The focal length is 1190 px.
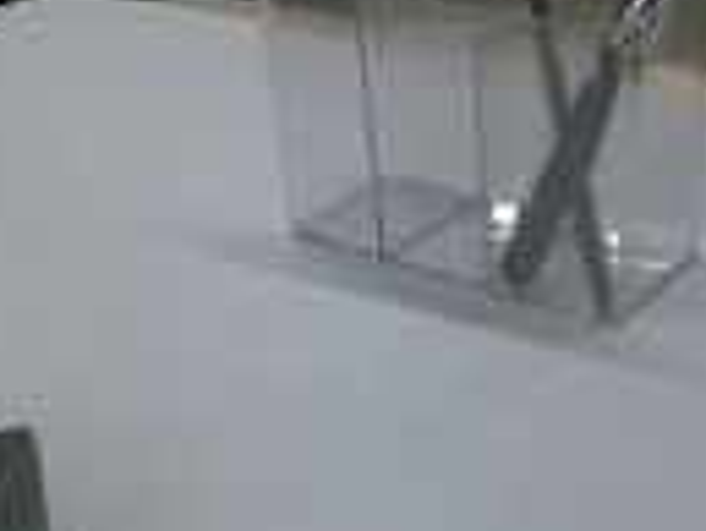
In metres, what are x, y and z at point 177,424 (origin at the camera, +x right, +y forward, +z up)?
(-0.044, 0.310, -0.041)

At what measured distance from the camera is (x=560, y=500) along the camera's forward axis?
0.863ft

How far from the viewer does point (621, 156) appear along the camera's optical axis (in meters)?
0.309

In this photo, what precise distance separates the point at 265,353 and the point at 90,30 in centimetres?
37.2

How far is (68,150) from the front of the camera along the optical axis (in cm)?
50.1

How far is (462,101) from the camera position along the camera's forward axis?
0.332 meters

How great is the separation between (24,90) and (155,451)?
0.317m

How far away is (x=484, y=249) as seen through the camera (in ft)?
1.143

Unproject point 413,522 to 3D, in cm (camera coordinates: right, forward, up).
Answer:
(1.4, 26.3, -5.8)

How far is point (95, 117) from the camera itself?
0.530m

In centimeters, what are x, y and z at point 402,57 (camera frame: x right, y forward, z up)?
(1.5, 34.1, 5.7)

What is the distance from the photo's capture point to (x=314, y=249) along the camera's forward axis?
396 millimetres

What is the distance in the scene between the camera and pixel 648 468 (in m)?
0.270

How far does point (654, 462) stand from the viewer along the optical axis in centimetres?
27.3
